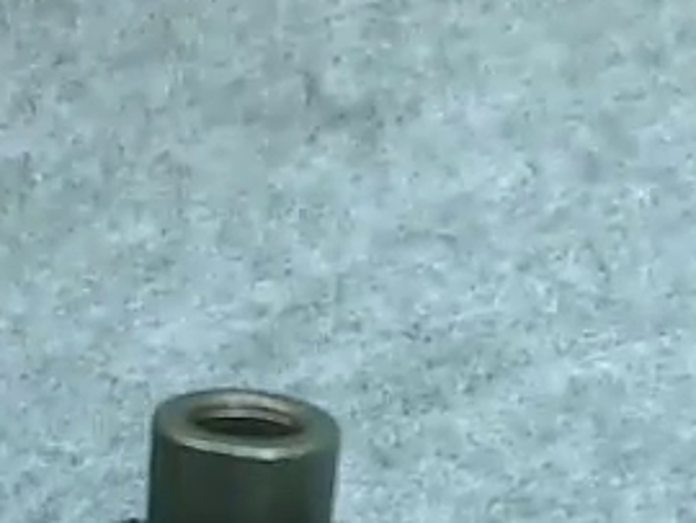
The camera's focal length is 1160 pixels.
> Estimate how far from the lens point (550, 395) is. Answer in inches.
7.6 inches.
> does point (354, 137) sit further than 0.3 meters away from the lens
No.
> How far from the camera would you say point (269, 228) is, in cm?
20.6 centimeters.
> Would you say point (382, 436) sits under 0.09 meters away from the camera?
No.
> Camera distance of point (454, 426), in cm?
19.3 centimeters.
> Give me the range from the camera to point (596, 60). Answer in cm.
21.3 centimeters.
